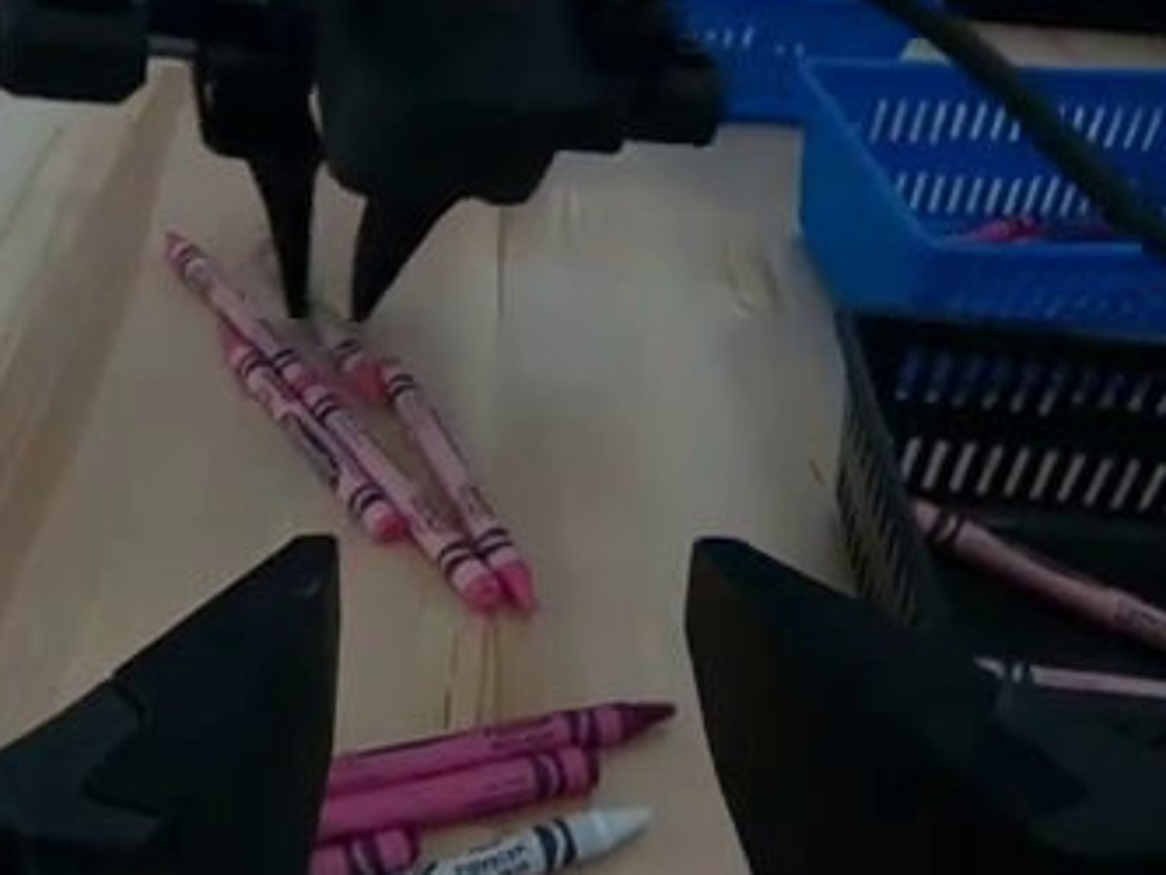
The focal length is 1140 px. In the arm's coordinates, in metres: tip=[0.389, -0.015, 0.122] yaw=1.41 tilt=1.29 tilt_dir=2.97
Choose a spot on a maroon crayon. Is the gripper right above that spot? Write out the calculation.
Maroon crayon: at (362, 859)
Going straight down, the gripper lands: below the image
Offset right in the image ≈ -0.015 m
Offset up in the image ≈ 0.042 m
Image right, in the arm's axes = (cos(yaw), sin(yaw)) = (cos(1.41), sin(1.41)) = (0.160, 0.987)
Image up, in the arm's axes = (-sin(yaw), cos(yaw)) = (-0.987, 0.160)
Move = offset right × image right + offset up × image up = -0.015 × (0.160, 0.987) + 0.042 × (-0.987, 0.160) = (-0.044, -0.008) m
Goal = tip + move = (0.389, -0.015) + (-0.044, -0.008) = (0.345, -0.023) m
Length of the move = √((-0.044)² + (-0.008)²) = 0.045 m
Lined up (within 0.02 m)? 0.045 ≥ 0.02, so no
